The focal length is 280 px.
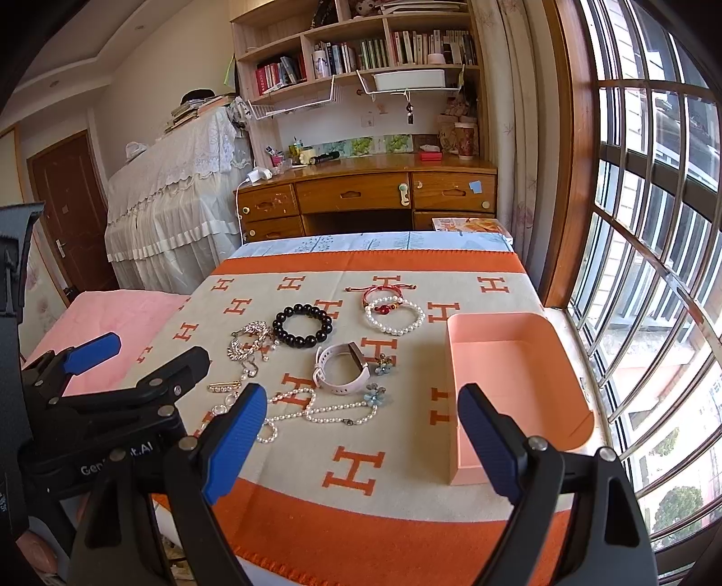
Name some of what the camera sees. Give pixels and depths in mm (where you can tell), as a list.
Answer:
- pink box (510,361): 286 mm
- window (641,226)

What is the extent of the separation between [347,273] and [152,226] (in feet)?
5.093

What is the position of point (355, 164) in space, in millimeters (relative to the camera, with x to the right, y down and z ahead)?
(-29, -658, 1123)

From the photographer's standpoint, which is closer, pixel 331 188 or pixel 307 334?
pixel 307 334

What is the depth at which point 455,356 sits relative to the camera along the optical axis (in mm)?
303

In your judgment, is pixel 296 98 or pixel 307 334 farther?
pixel 296 98

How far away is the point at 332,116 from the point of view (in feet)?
4.254

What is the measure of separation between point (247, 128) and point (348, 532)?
5.351 feet

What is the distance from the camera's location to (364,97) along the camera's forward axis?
1.191 meters

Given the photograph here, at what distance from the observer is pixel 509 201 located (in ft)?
2.931

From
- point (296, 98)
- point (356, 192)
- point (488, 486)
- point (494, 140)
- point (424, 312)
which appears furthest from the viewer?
point (296, 98)

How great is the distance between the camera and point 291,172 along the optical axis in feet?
3.917

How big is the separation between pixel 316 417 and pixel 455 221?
32.40 inches

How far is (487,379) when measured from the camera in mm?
271

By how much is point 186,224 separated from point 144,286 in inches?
30.37

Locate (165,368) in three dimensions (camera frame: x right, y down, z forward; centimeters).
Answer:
(-9.8, 2.9, 10.9)

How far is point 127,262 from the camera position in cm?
152.3

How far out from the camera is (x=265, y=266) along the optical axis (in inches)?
22.26
